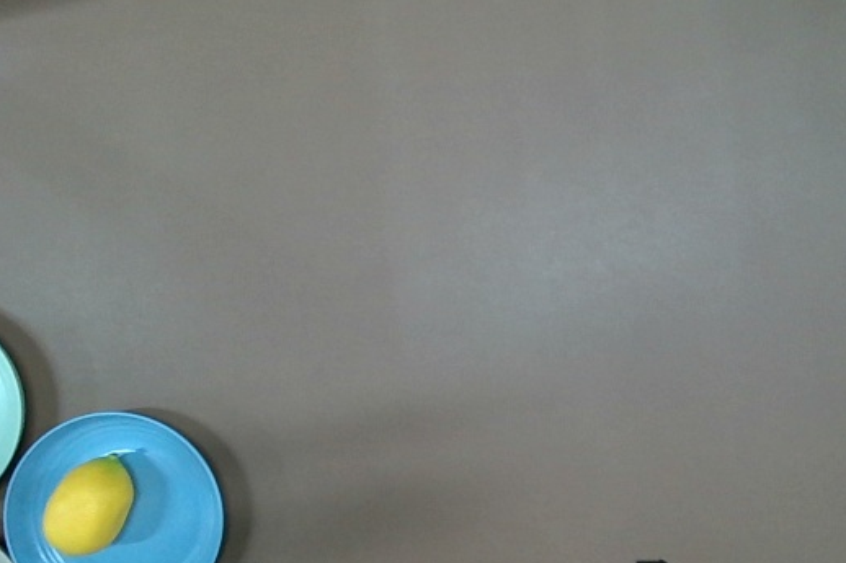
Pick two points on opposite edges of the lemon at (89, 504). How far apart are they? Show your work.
True span: about 6.1 cm
Opposite edges: (60, 485), (121, 525)
Apparent span = sqrt((121 - 60)^2 + (525 - 485)^2) = 73 px
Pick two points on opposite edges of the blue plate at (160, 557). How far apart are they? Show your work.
True span: about 19.7 cm
Opposite edges: (5, 518), (222, 518)
Apparent span = 222 - 5 = 217 px
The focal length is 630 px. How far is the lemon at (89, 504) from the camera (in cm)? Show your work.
Depth = focal length * true span / apparent span = 630 * 6.1 / 73 = 52.6 cm
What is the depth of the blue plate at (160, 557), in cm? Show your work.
Depth = focal length * true span / apparent span = 630 * 19.7 / 217 = 57.2 cm
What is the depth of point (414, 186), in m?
0.59
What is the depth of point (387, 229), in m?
0.59
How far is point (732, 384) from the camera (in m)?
0.60
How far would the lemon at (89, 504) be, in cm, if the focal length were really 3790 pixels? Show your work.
Depth = focal length * true span / apparent span = 3790 * 6.1 / 73 = 316.7 cm
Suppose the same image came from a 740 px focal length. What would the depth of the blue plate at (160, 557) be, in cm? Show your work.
Depth = focal length * true span / apparent span = 740 * 19.7 / 217 = 67.2 cm
